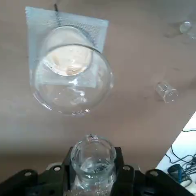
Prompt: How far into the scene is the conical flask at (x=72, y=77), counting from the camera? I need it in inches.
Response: 7.5 in

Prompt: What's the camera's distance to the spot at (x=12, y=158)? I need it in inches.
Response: 22.7 in

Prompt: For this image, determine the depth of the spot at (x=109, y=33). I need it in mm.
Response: 402 mm

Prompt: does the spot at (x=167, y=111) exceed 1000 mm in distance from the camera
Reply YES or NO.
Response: NO

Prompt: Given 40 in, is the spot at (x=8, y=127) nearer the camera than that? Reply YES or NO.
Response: YES

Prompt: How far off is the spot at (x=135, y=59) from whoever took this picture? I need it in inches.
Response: 18.0 in

